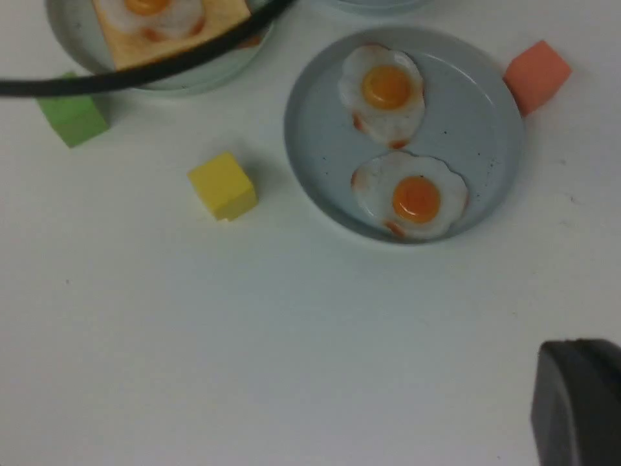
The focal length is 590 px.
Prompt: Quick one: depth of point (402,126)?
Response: 18.7 inches.

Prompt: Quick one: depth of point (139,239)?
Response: 17.6 inches.

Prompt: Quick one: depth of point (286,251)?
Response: 17.6 inches.

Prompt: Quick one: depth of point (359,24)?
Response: 20.2 inches.

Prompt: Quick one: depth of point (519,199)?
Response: 18.3 inches.

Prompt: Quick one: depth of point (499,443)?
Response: 15.8 inches.

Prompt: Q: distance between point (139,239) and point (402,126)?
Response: 8.8 inches.

